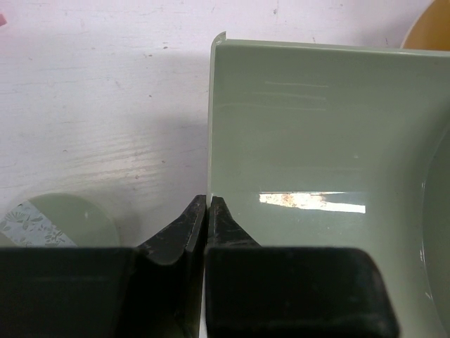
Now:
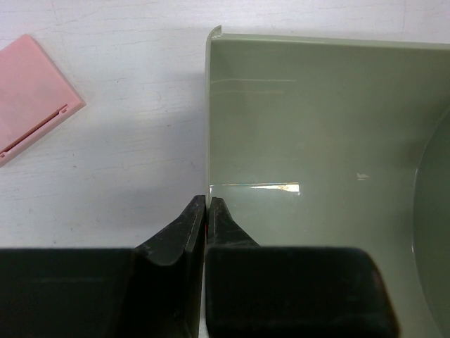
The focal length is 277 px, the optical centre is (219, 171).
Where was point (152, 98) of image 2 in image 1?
[76, 23]
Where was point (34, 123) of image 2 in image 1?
out of view
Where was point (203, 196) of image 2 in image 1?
on the gripper
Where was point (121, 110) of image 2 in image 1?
[44, 30]
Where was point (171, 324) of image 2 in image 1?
on the gripper
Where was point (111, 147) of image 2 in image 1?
[35, 64]
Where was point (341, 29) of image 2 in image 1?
out of view
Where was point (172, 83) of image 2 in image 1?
[94, 12]
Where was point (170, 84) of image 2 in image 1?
[92, 13]
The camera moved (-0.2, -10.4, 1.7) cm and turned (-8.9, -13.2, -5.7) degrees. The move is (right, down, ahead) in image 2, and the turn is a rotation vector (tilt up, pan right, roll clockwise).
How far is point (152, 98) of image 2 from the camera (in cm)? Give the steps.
Match in image 1: (76, 23)
Lens distortion: small
With the camera's turn undone = (76, 23) rotated by (8.9, 13.2, 5.7) degrees = (157, -33)
Disparity in y = -33 - 98 = -131 px
Pixels from centre = -33 - 171 = -204 px
Depth = (focal length · move down - pixels from centre · move ahead) / disparity = (277 · (-10.4) - (-204) · 1.7) / (-131) = (-2880.8 - (-346.8)) / (-131) = -2534 / (-131) = 19.3 cm
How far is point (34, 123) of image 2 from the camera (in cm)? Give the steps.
Match in image 1: out of view, so can't triangulate
Depth ≈ 17.4 cm
